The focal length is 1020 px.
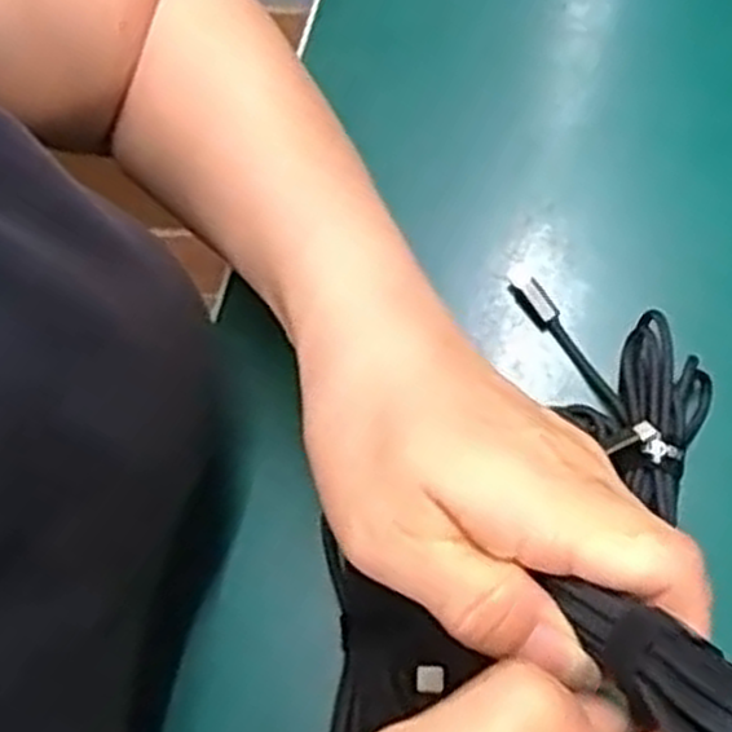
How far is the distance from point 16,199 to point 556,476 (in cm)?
15.2

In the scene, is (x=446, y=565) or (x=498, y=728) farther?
(x=446, y=565)

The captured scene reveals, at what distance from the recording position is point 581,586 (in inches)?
9.08

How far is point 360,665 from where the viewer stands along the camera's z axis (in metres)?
0.36

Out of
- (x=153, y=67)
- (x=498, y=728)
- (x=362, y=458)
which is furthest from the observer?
(x=153, y=67)

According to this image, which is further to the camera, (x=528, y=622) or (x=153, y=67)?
(x=153, y=67)

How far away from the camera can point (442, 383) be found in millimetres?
254

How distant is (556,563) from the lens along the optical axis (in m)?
0.23

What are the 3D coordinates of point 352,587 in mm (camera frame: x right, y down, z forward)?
(-4, 79, 372)

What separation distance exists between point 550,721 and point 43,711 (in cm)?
15.5

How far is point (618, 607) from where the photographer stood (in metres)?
0.22

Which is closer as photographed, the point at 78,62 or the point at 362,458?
the point at 362,458

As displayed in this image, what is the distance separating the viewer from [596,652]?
0.23 metres

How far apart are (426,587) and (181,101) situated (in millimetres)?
188

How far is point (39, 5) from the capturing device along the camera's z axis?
309 millimetres

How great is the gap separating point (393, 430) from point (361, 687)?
0.15 meters

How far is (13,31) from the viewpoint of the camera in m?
0.30

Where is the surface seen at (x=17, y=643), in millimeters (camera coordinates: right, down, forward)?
(-88, 71, 280)

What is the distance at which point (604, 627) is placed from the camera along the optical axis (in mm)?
222

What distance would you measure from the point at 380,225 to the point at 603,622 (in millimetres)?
144

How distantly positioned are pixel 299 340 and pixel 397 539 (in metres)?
0.07

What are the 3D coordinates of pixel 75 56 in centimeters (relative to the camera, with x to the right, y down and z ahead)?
(-8.7, -9.5, 32.5)

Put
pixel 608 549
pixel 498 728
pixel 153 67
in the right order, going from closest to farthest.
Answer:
1. pixel 498 728
2. pixel 608 549
3. pixel 153 67
